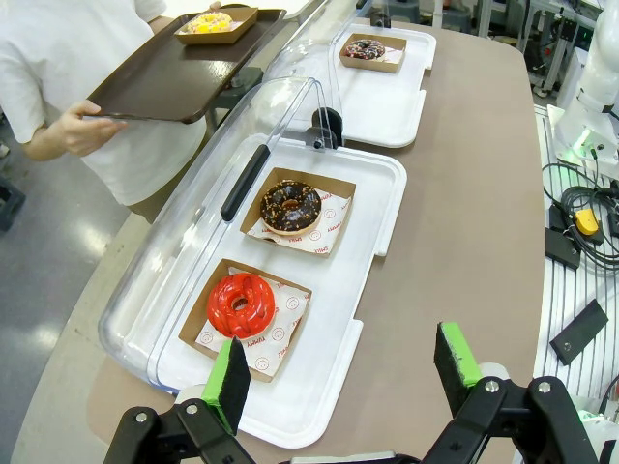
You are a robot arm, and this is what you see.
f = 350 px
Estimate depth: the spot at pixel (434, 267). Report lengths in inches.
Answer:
The camera sees the spot at pixel (434, 267) at a depth of 18.9 inches.
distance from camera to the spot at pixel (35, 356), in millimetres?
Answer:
Relative to the camera, the spot at pixel (35, 356) sits at a depth of 1346 millimetres.
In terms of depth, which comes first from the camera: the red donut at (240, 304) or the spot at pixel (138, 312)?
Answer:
Looking at the red donut at (240, 304) and the spot at pixel (138, 312), the camera sits closer to the spot at pixel (138, 312).
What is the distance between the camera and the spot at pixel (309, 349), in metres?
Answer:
Measured from the camera, the spot at pixel (309, 349) is 0.434 metres away.
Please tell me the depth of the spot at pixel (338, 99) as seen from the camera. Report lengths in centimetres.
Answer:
From where the picture was taken, the spot at pixel (338, 99) is about 67.3 centimetres away.
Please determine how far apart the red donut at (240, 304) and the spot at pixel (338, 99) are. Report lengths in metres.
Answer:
The distance from the red donut at (240, 304) to the spot at pixel (338, 99) is 0.455 metres.
